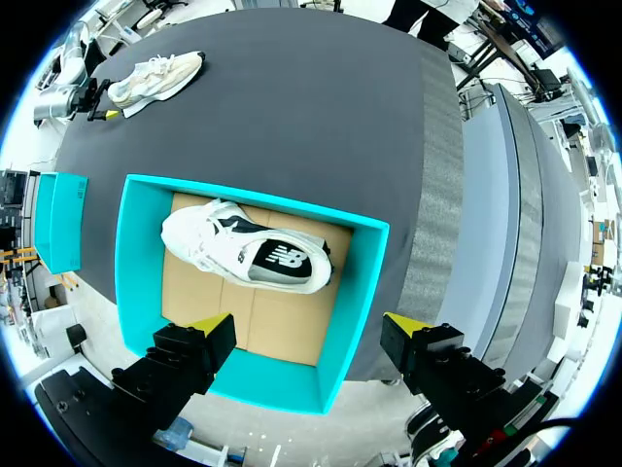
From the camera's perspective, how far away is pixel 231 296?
13.85 inches

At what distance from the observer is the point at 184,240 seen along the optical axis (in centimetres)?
26.8

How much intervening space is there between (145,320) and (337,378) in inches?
14.61

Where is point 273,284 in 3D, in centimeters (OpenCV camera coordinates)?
(-4.7, 6.0, 26.0)

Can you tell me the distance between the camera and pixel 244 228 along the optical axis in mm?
270

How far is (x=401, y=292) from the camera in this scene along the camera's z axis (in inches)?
14.47

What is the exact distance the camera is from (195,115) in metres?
0.34

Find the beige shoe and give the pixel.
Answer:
(155, 78)

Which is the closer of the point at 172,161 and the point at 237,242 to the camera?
the point at 237,242

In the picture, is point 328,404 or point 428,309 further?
point 428,309

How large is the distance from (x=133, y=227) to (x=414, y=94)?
0.63m

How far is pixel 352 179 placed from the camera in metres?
0.35

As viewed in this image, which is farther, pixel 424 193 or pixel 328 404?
pixel 424 193

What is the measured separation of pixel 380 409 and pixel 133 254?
1693 mm

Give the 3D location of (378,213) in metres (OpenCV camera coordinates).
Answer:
(0.125, -0.045, 0.357)

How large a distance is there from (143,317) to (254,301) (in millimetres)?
239

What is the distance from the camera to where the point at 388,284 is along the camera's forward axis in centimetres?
36.5

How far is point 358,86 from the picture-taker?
345 millimetres
